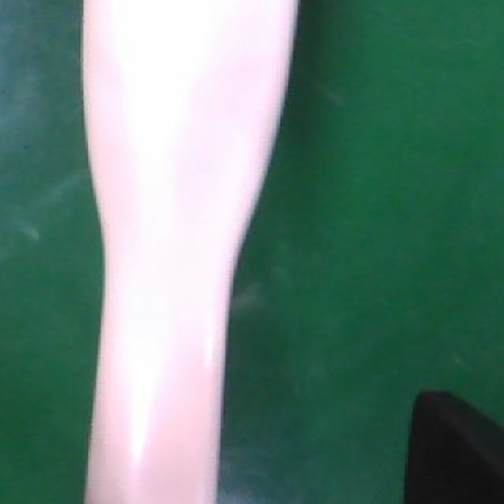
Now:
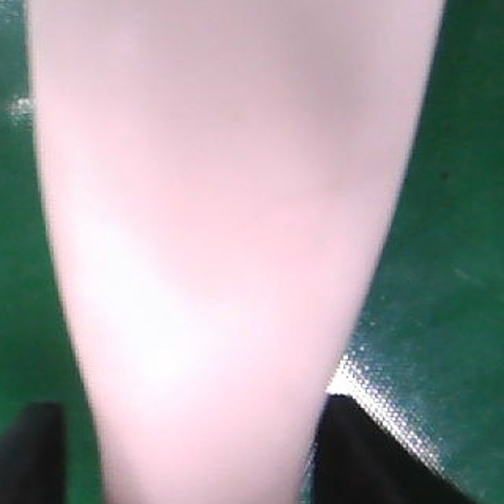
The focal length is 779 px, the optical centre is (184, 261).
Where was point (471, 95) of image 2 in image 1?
[448, 242]
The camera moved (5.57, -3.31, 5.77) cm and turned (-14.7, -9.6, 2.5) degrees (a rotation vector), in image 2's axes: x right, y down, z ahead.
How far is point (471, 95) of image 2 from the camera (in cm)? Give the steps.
In image 1: (448, 242)
Lens distortion: small
Corrected for the turn = (448, 242) rotated by (14.7, 9.6, -2.5) degrees = (615, 10)
Shift in x = 615 - 471 = 144 px
Pixels from centre = 615 - 184 = 431 px
Depth = (focal length * move right - pixels from centre * move ahead) / shift = (779 * 5.57 - 431 * 5.77) / 144 = (4339.03 - 2486.87) / 144 = 1852.16 / 144 = 12.9 cm
